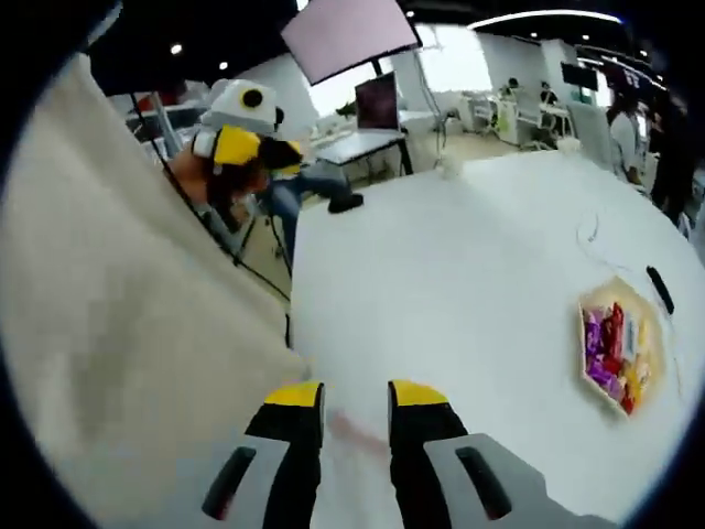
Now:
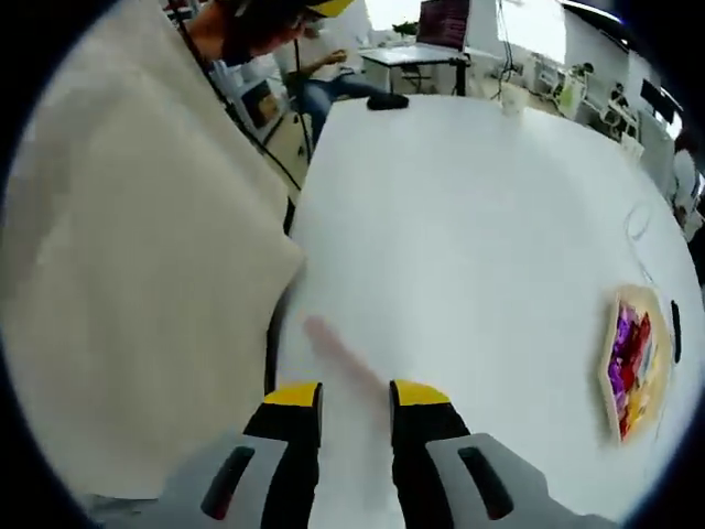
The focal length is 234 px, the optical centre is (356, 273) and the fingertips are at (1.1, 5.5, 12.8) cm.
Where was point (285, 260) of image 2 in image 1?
[290, 370]
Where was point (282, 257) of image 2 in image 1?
[287, 368]
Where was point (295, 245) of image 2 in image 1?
[297, 354]
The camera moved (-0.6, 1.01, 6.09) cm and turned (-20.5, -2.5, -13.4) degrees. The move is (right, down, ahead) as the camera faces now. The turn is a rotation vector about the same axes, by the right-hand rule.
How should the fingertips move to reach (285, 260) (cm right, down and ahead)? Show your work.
Same point in image 1: (290, 370)
Lens distortion: too large to triangulate
Depth: about 23.0 cm
Right of the camera: about -7.2 cm
Down from the camera: about -1.3 cm
Offset = (right, down, depth) - fingertips = (-7.2, -1.3, 23.0) - (1.1, 5.5, 12.8) = (-8.3, -6.8, 10.2) cm
If I closed now, would that point be between the fingertips? no
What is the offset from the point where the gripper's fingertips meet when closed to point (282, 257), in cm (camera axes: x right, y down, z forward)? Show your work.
Same point in image 1: (287, 368)
Lens distortion: too large to triangulate
Depth: about 22.4 cm
Right of the camera: about -7.3 cm
Down from the camera: about -1.6 cm
Offset = (right, down, depth) - fingertips = (-7.3, -1.6, 22.4) - (1.1, 5.5, 12.8) = (-8.4, -7.1, 9.6) cm
If I closed now, would that point be between the fingertips? no
